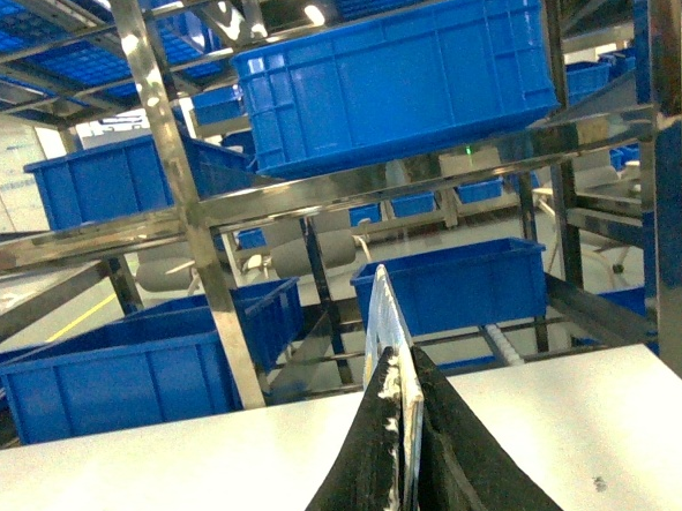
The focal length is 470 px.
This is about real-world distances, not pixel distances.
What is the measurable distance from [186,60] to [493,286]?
919 mm

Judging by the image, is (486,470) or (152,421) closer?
(486,470)

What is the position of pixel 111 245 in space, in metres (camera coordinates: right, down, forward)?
(-0.344, -0.016, 0.711)

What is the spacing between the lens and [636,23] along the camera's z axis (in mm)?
586

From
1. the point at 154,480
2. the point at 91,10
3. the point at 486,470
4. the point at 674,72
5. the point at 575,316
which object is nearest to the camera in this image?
the point at 486,470

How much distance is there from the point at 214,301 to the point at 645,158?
65.5cm

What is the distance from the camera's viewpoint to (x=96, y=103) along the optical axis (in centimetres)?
124.7

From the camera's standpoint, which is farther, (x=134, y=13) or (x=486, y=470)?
(x=134, y=13)

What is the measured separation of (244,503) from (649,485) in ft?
1.516

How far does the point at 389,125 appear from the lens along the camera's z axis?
2.041ft

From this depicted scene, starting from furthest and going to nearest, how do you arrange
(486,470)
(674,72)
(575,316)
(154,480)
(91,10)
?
(575,316)
(91,10)
(154,480)
(674,72)
(486,470)

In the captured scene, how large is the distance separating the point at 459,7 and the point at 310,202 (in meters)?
0.317

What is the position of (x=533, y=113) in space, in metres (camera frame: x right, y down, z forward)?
(0.252, -0.187, 0.599)

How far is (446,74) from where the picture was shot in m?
0.605

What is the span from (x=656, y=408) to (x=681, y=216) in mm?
270

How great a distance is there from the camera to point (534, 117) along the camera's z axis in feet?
2.010

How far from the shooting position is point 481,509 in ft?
0.195

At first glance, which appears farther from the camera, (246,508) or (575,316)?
(575,316)

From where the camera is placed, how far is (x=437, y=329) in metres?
1.140

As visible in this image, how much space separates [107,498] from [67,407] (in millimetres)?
315

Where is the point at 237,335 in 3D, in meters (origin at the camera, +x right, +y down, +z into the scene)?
(-0.161, 0.124, 0.734)

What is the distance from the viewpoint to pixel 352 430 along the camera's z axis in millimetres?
73

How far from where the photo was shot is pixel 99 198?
102.0 cm
